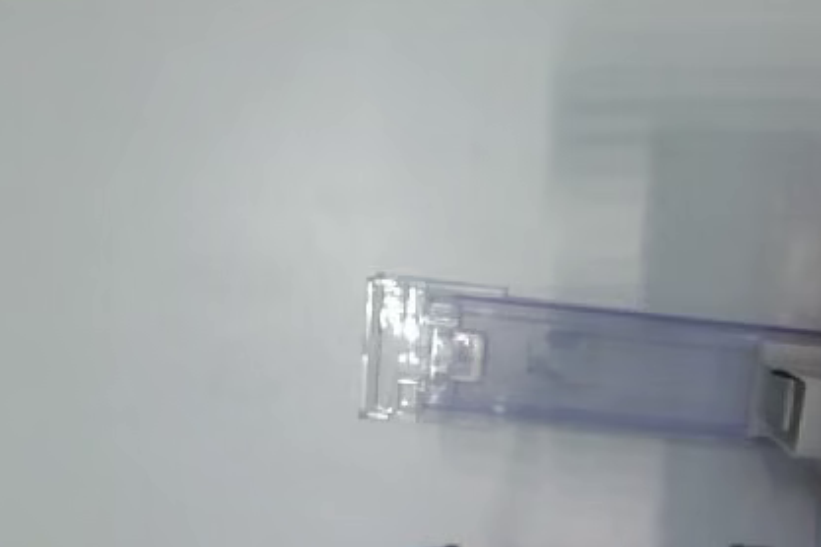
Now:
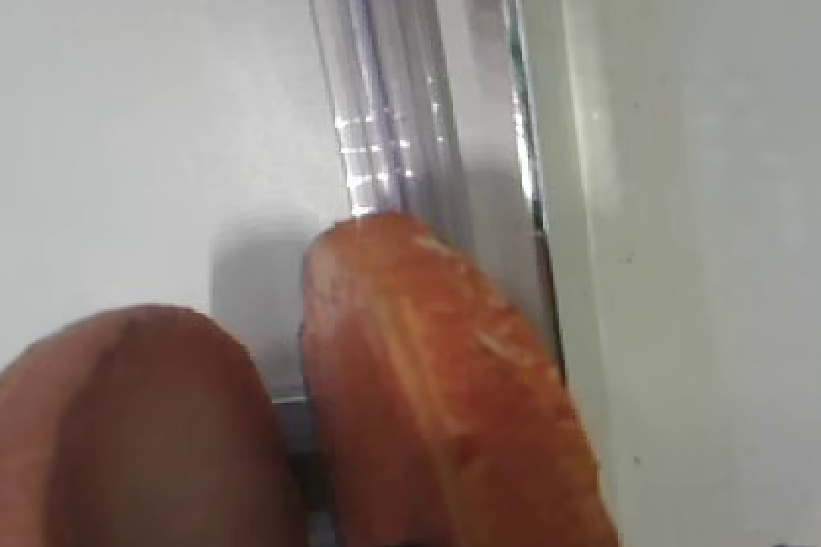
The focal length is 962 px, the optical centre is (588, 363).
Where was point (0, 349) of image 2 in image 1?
[714, 256]
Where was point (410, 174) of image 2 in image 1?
out of view
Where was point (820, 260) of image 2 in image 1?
out of view
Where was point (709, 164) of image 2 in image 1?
out of view
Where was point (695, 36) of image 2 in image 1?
out of view
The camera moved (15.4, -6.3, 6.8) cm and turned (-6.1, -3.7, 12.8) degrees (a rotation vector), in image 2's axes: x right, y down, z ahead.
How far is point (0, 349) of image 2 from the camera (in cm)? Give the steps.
In image 1: (714, 256)
Lens distortion: small
With the camera's turn undone = (714, 256) rotated by (6.1, 3.7, -12.8) degrees = (741, 117)
Parallax in x = 741 - 0 = 741 px
Pixels from centre = 741 - 588 = 153 px
Depth = (focal length * move right - pixels from centre * move ahead) / parallax = (962 * 15.4 - 153 * 6.8) / 741 = (14814.8 - 1040.4) / 741 = 13774.4 / 741 = 18.6 cm
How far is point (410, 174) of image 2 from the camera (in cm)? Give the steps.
In image 1: out of view, so can't triangulate
Estimated depth: about 18.2 cm
